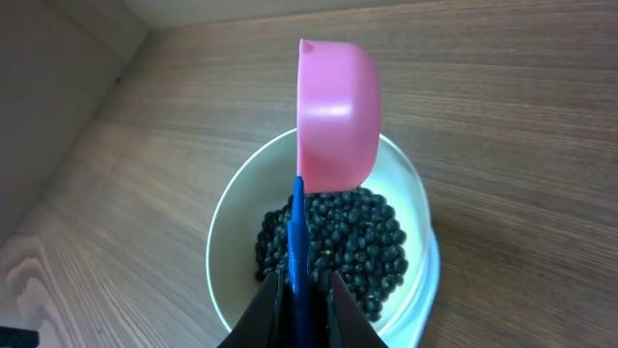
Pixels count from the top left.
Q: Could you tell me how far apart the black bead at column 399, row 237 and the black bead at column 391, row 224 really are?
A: About 1.1 cm.
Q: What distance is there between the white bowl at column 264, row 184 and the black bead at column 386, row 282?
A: About 12.9 cm.
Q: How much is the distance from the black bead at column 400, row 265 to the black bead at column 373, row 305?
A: About 3.5 cm.
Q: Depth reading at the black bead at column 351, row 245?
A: About 23.7 cm.
